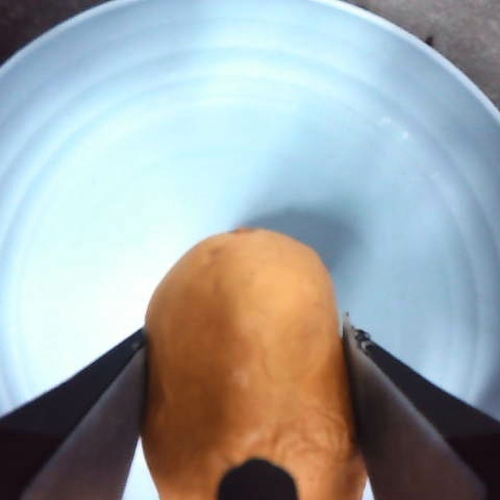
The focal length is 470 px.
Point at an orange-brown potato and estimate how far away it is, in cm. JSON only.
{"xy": [249, 382], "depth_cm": 9.4}
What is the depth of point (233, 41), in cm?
14.6
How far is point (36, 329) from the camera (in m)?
0.166
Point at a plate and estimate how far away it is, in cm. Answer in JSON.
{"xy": [154, 125], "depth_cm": 15.7}
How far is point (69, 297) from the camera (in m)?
0.165
